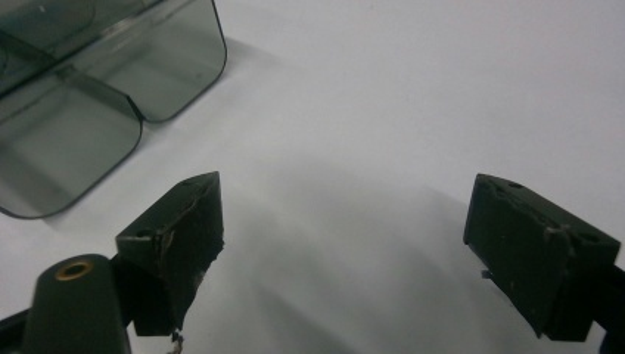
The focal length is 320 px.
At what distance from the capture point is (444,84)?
0.560ft

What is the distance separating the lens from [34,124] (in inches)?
6.01

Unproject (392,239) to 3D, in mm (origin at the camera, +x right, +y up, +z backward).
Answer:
(31, -24, -123)

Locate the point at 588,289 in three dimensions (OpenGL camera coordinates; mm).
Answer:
(55, -22, -63)

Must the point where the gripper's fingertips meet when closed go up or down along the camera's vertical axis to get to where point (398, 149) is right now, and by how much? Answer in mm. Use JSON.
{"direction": "up", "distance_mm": 19}

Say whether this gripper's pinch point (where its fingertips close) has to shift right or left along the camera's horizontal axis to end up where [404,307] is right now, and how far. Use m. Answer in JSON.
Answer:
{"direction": "right", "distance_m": 0.023}

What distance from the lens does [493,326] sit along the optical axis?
4.09 inches

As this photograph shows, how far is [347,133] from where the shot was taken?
154mm

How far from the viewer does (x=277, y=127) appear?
15.9cm

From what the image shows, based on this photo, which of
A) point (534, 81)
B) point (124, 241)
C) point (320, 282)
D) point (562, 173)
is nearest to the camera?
point (124, 241)

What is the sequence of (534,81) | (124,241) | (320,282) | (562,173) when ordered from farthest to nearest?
(534,81) > (562,173) > (320,282) > (124,241)

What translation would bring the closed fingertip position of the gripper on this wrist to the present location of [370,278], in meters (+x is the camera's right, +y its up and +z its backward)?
(0.012, -0.030, -0.002)

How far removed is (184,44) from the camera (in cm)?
15.6

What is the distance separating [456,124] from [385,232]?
0.226ft

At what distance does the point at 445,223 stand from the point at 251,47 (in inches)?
5.99

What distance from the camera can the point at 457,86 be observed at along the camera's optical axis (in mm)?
169

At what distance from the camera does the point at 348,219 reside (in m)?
0.129

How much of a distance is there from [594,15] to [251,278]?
0.841ft

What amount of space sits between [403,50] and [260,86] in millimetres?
87

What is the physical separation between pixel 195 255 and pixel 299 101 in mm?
111

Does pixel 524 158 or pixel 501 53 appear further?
pixel 501 53

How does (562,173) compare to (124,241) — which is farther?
(562,173)

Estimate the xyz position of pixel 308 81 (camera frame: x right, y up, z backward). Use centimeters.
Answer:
(-0.2, 5.2, -17.7)

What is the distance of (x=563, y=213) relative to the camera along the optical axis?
0.231 feet

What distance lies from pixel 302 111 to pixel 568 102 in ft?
0.436

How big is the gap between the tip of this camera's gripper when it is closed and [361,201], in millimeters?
24

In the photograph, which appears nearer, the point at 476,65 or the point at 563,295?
the point at 563,295
